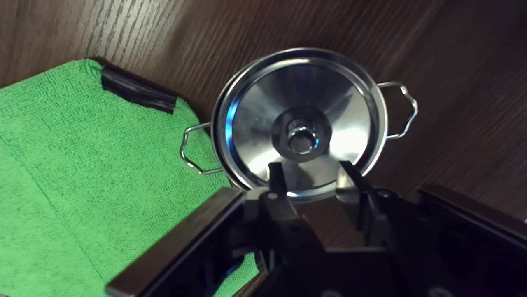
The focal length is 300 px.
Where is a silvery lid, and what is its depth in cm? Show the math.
Position in the image: (257, 123)
Edge pixels: (223, 89), (376, 162)
Apparent size = sqrt((376 - 223)**2 + (162 - 89)**2) = 170 px
Actual size ~ 10.1 cm
Depth = focal length * actual size / apparent size = 300 * 10.1 / 170 = 17.8 cm
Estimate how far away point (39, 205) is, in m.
0.250
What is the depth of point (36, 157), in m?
0.231
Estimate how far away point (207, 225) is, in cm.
10.4
